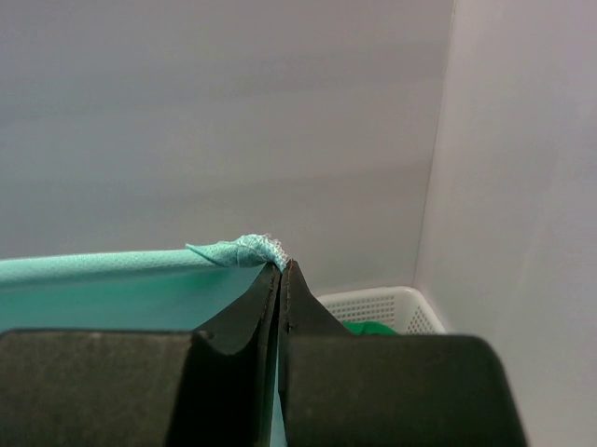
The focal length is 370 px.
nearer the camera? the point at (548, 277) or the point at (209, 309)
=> the point at (209, 309)
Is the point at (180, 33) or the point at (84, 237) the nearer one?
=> the point at (180, 33)
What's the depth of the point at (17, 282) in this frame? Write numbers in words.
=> fifteen centimetres
